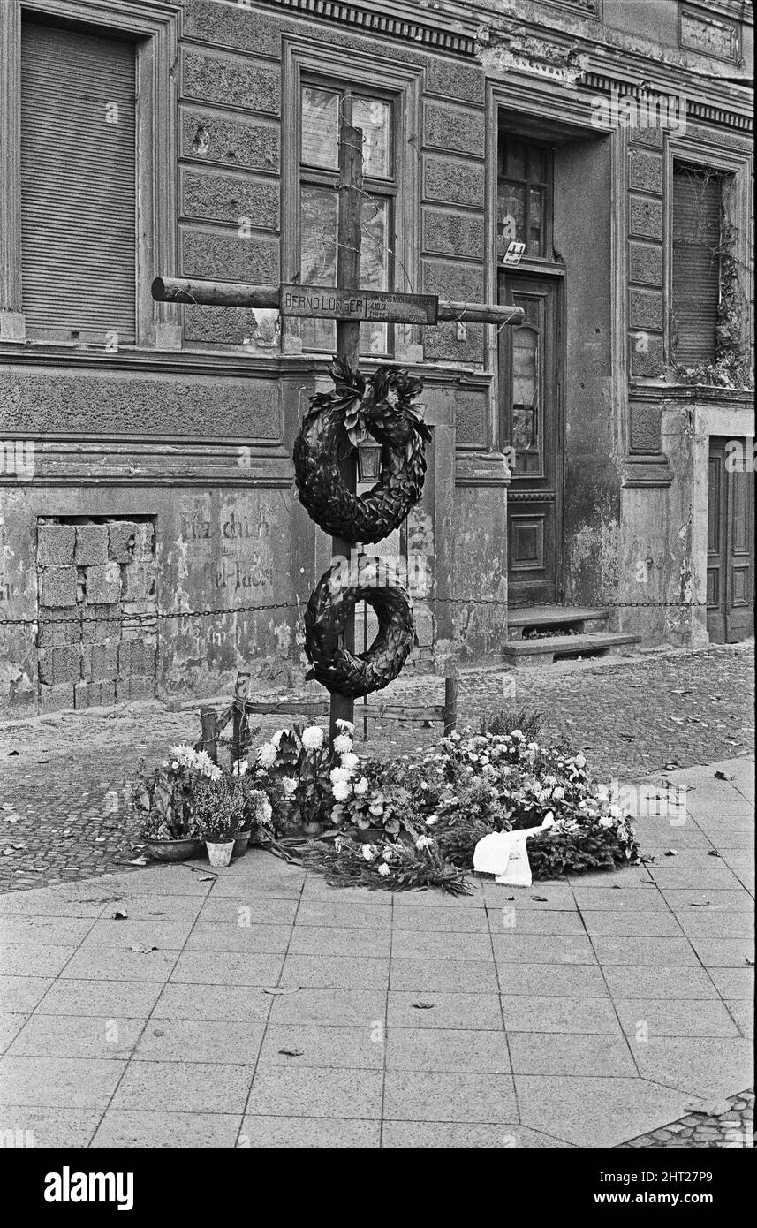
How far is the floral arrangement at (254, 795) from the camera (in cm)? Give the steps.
Endpoints: (245, 759), (256, 830)
Real size ≈ 34.5 cm
Size in the image = sqrt((256 - 245)^2 + (830 - 759)^2) = 72 px
Focal length ≈ 1500 px
Depth = focal length * real size / size in the image = 1500 * 34.5 / 72 = 718.8 cm
